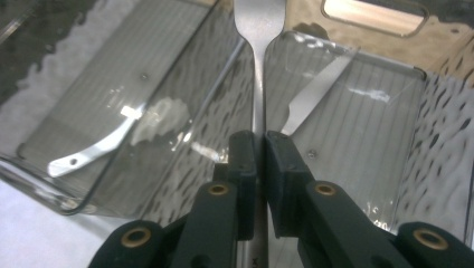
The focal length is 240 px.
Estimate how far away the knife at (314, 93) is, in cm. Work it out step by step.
Actual size ≈ 1.9 cm
Edges: (305, 86), (320, 98)
Size in the image = √((320 - 305)² + (98 - 86)²) = 19 px
Depth = focal length × actual size / size in the image = 240 × 1.9 / 19 = 24.0 cm
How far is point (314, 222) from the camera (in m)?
0.060
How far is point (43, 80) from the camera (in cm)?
23.7
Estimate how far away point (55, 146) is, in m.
0.238
